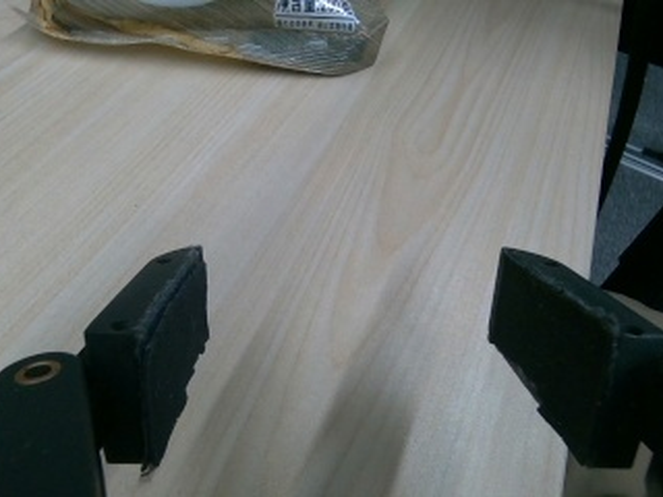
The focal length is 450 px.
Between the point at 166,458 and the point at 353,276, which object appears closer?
the point at 166,458

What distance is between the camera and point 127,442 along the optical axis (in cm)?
6.7

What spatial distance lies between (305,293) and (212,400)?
4.2cm

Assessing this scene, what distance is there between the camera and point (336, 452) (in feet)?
0.384

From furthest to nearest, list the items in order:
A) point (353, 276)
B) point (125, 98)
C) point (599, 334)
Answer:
point (125, 98), point (353, 276), point (599, 334)

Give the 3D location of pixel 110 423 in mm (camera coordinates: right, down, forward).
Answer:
(-33, 27, 66)

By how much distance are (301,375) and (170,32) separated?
0.146m

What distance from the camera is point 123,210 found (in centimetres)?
14.3

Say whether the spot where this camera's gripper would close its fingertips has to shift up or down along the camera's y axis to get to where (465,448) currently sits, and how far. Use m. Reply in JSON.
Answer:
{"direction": "down", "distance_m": 0.047}

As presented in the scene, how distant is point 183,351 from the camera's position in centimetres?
8.2

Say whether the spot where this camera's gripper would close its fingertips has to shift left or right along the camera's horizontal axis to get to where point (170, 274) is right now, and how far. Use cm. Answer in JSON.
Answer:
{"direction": "left", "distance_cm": 3.4}

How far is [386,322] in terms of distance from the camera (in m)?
0.139

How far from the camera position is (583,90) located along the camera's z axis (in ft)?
0.728

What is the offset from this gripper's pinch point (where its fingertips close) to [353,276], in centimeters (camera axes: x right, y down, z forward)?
(0.3, 0.1, 3.2)

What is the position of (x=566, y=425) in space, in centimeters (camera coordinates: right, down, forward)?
(3.9, 2.9, 7.5)

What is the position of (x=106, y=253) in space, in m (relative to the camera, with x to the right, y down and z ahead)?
(-0.069, 0.002, 0.134)

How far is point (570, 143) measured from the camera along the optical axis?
19.9 centimetres

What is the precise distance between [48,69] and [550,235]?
0.202 m

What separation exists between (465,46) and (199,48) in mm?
129

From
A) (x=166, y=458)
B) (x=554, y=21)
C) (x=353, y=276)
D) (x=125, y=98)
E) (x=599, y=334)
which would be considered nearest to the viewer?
(x=599, y=334)

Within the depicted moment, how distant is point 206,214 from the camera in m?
0.148

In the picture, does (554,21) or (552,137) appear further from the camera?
(554,21)

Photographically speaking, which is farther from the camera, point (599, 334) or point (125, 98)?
point (125, 98)

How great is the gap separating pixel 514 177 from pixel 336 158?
0.072m

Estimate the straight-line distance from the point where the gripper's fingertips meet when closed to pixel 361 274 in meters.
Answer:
0.033

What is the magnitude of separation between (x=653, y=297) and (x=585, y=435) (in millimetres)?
396

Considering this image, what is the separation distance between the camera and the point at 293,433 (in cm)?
11.8
